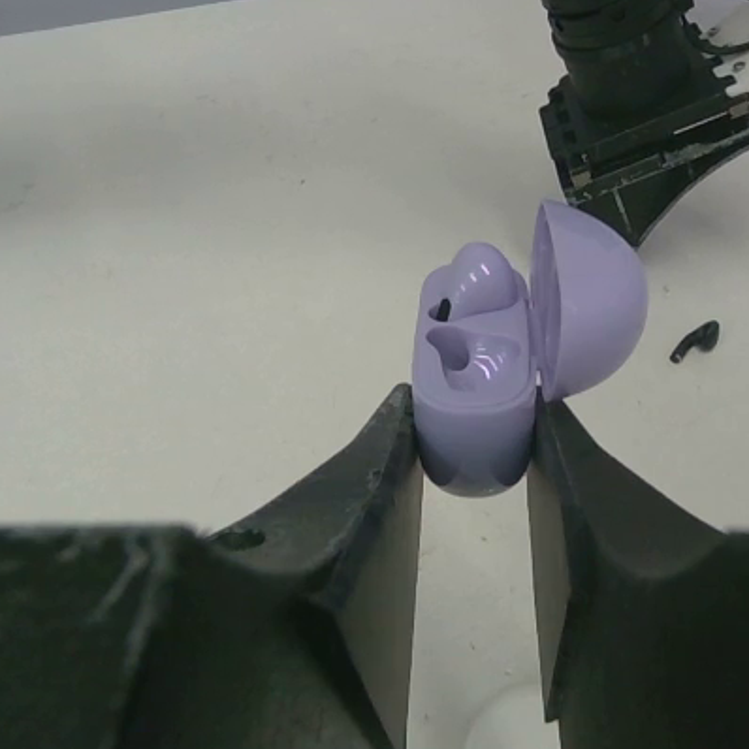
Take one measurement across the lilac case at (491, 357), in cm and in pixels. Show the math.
Real size ≈ 4.7 cm
Opposite edges: (418, 440), (607, 227)
Size in the image = √((607 − 418)² + (440 − 227)²) = 285 px
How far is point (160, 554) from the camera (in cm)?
3.5
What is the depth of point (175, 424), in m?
0.329
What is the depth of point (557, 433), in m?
0.114
